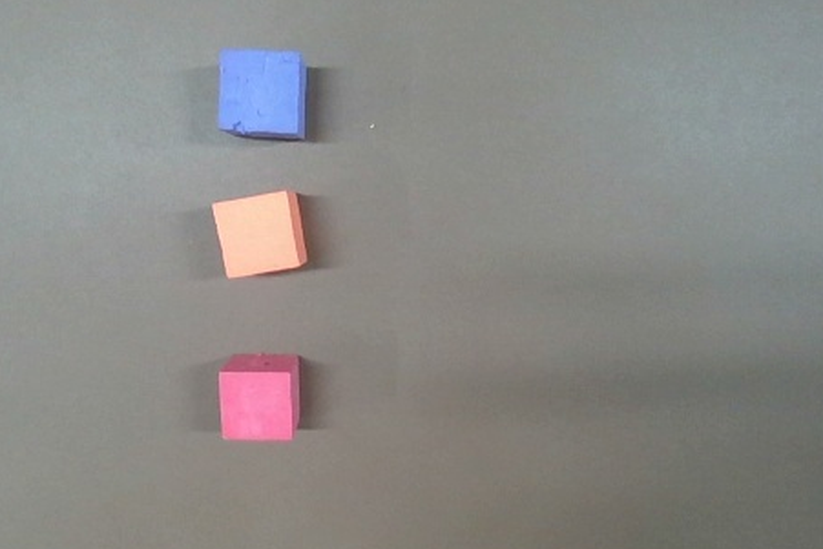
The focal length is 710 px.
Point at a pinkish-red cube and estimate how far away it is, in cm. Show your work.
Pixel: (256, 383)
Edge pixels: (259, 354), (259, 440)
Span in the image = 440 - 354 = 86 px
Physical span ≈ 7.3 cm
Distance from the camera = focal length * physical span / span in the image = 710 * 7.3 / 86 = 60.3 cm
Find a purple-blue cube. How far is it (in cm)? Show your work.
Pixel: (261, 82)
Edge pixels: (260, 138), (263, 51)
Span in the image = sqrt((263 - 260)^2 + (138 - 51)^2) = 87 px
Physical span ≈ 6.3 cm
Distance from the camera = focal length * physical span / span in the image = 710 * 6.3 / 87 = 51.4 cm
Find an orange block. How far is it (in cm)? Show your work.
Pixel: (261, 230)
Edge pixels: (219, 241), (302, 227)
Span in the image = sqrt((302 - 219)^2 + (241 - 227)^2) = 84 px
Physical span ≈ 6.5 cm
Distance from the camera = focal length * physical span / span in the image = 710 * 6.5 / 84 = 54.9 cm
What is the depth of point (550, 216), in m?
0.60
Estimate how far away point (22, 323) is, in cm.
63.8
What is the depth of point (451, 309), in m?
0.62
